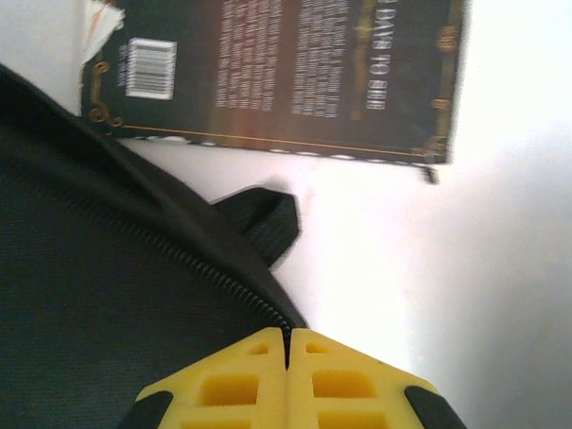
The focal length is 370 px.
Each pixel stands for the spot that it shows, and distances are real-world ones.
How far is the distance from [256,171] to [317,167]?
0.035m

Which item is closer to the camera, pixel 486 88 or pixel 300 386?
pixel 300 386

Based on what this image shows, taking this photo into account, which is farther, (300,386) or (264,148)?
(264,148)

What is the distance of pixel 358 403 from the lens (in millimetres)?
61

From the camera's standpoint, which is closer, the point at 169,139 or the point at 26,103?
the point at 26,103

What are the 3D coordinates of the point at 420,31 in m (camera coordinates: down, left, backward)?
(-0.103, -0.075, -0.206)

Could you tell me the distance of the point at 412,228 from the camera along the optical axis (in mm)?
221

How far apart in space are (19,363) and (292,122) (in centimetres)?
18.2

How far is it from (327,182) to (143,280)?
0.113 m

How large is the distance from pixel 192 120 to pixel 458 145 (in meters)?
0.155

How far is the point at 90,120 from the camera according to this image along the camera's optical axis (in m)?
0.199

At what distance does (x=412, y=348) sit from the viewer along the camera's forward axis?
0.733 ft

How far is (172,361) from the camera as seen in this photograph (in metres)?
0.166

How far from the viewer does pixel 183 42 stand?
19.9 cm

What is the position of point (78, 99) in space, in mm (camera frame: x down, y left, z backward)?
(-64, 116, -204)

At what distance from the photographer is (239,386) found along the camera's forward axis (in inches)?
2.90

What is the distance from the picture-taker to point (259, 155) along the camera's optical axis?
214 millimetres
